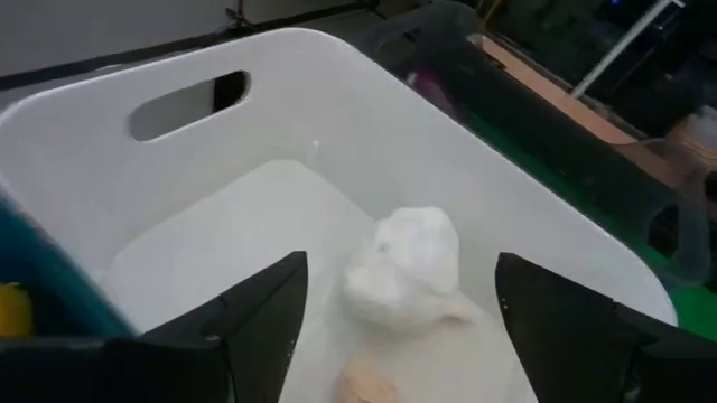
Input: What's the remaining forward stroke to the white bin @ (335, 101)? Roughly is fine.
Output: 0.09 meters
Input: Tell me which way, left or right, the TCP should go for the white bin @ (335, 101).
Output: left
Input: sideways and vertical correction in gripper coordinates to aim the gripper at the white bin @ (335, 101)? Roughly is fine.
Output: 0.02 meters left / 0.04 meters up
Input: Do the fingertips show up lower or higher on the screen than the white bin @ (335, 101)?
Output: lower
